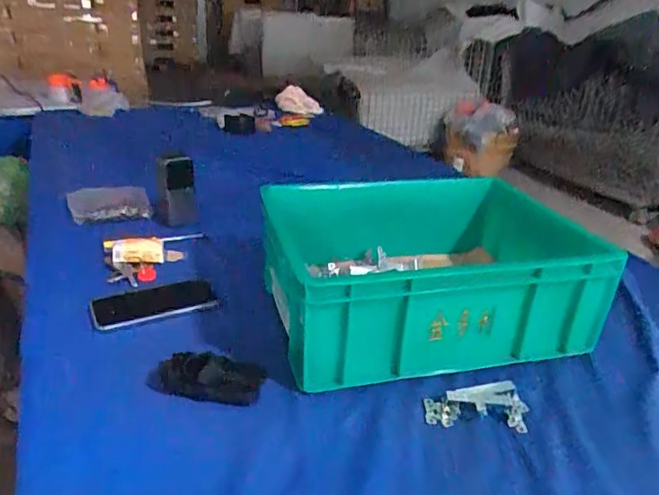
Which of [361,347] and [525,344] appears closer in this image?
[361,347]

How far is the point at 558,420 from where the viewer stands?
58.7 centimetres

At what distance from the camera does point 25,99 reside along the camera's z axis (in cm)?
179.7

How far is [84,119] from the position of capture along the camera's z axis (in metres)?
1.586

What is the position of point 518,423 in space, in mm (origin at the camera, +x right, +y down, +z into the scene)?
(206, 192, 568)

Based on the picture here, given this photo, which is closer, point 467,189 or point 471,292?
point 471,292

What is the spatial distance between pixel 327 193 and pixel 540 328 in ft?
1.170

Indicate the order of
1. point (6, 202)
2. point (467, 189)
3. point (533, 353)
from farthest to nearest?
point (6, 202), point (467, 189), point (533, 353)

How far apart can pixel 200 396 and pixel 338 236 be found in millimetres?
383

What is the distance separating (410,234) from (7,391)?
113.1 centimetres

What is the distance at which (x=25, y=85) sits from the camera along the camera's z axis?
189.1 cm

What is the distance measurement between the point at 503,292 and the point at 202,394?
360 mm

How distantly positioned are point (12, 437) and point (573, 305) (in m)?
1.332

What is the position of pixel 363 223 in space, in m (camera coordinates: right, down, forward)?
(0.057, -0.040, 0.866)

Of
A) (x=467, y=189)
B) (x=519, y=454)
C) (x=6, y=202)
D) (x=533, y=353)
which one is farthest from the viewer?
(x=6, y=202)

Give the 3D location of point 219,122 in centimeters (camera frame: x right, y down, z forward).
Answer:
(-35.3, -40.1, 167.9)

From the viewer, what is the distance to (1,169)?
55.87 inches

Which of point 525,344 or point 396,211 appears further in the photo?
point 396,211

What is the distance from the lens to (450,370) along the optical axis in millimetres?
626

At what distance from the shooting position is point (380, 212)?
33.60 inches

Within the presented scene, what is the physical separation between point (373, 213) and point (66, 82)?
135.9 centimetres

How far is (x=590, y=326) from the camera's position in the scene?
66.4 cm

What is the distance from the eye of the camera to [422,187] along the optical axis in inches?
32.85
